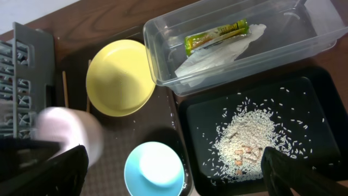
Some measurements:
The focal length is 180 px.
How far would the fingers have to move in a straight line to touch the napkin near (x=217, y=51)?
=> I estimate 30.6 cm.
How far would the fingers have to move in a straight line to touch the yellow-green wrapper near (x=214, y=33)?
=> I estimate 33.1 cm.
